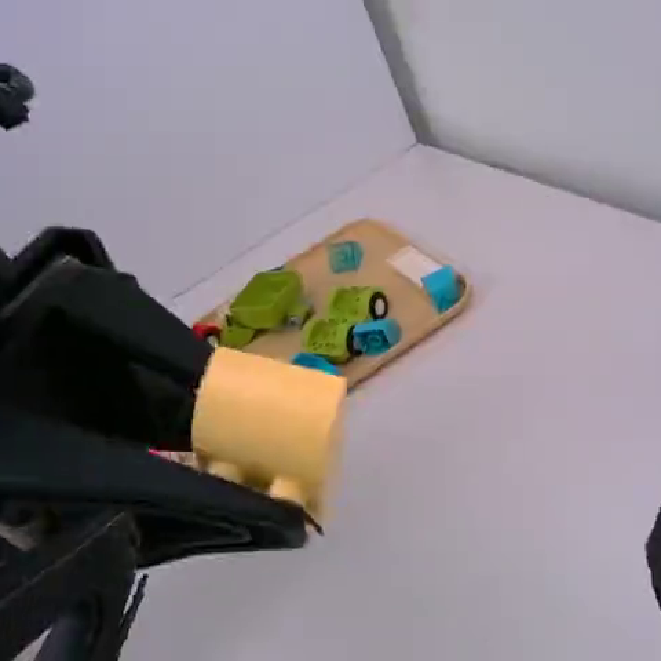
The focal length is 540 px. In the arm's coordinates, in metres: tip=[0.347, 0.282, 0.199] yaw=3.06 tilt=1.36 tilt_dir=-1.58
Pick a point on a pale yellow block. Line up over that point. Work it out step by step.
Pale yellow block: pixel (270, 423)
Spot straight below the gripper: below the image
Offset right in the image ≈ -0.027 m
Offset up in the image ≈ 0.029 m
Image right, in the arm's axes = (cos(yaw), sin(yaw)) = (cos(3.06), sin(3.06)) = (-0.997, 0.082)
Image up, in the arm's axes = (-sin(yaw), cos(yaw)) = (-0.082, -0.997)
Move = offset right * image right + offset up * image up = -0.027 * (-0.997, 0.082) + 0.029 * (-0.082, -0.997) = (0.025, -0.031) m
Goal = tip + move = (0.347, 0.282) + (0.025, -0.031) = (0.372, 0.251) m
Distance to move = sqrt(0.025^2 + (-0.031)^2) = 0.040 m
Lined up before the move (within 0.02 m)? 0.040 >= 0.02, so no
